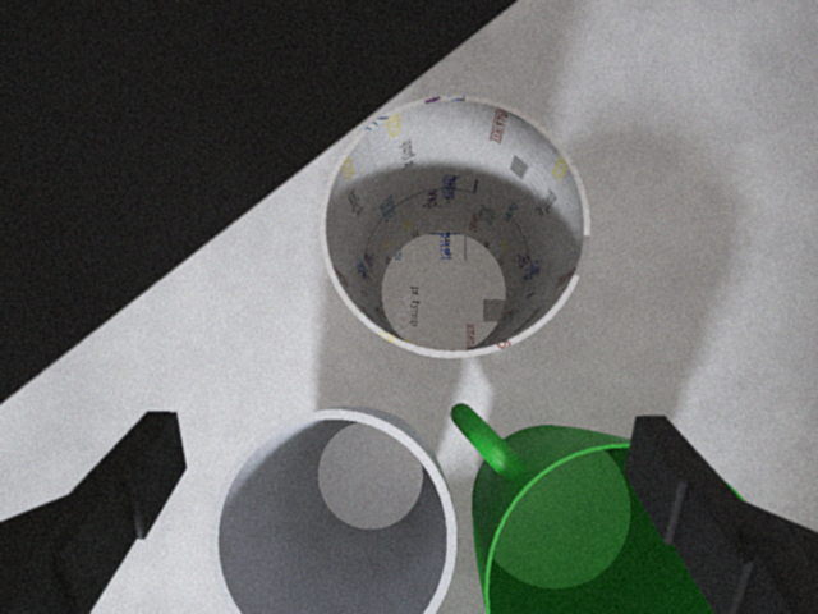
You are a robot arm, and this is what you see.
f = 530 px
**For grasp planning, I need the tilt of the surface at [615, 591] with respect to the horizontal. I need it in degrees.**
87

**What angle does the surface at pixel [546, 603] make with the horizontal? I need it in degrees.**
86

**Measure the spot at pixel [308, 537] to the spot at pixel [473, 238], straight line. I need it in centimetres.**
17

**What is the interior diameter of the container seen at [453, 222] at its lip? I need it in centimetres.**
8

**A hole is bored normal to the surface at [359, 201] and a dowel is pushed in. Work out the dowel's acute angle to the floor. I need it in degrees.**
2

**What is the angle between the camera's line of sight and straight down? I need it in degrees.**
8

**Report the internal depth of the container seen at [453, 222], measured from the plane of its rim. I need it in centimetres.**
14

